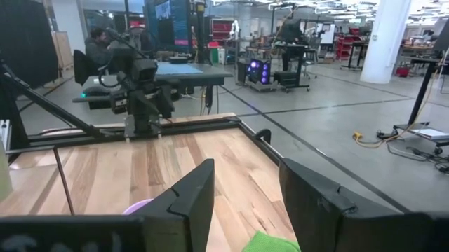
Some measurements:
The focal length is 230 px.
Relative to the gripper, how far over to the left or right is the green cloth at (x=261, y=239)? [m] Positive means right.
0.05
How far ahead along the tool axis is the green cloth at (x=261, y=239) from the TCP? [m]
0.18
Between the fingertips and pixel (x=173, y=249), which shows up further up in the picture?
the fingertips
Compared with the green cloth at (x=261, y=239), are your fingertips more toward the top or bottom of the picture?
top
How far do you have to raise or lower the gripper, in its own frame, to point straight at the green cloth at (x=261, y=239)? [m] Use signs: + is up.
-0.24
